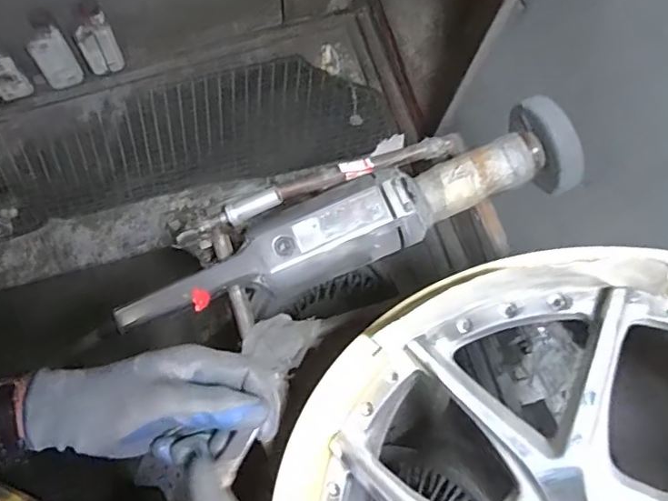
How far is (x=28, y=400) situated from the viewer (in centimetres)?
35.4

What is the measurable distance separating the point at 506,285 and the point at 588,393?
0.097 meters

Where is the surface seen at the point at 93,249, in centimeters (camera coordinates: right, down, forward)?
(-59.9, -0.3, 132.0)

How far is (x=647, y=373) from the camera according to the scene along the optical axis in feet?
2.969

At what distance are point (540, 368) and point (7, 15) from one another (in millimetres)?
1413

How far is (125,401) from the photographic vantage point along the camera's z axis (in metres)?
0.352

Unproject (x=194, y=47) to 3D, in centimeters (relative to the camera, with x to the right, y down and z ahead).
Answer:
(-38.8, -56.3, 149.1)

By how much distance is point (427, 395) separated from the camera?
102.2 centimetres

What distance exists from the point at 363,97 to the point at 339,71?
0.338 feet

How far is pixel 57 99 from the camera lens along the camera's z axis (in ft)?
4.561

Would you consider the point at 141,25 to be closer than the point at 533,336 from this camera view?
No

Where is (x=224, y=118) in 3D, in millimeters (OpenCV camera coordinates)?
(-298, -358, 1465)

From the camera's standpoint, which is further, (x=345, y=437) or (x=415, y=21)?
(x=415, y=21)

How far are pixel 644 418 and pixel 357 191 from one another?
61.8 cm

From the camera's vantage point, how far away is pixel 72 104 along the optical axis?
1398 mm

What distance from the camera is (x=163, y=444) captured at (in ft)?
1.271

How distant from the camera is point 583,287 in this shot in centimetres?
47.3

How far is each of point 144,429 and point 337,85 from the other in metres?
1.286

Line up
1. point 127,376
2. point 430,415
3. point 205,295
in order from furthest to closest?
1. point 430,415
2. point 205,295
3. point 127,376

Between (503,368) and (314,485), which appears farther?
(503,368)

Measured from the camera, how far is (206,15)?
144.5 centimetres

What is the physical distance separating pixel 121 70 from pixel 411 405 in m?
1.092

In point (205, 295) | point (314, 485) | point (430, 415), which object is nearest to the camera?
point (314, 485)
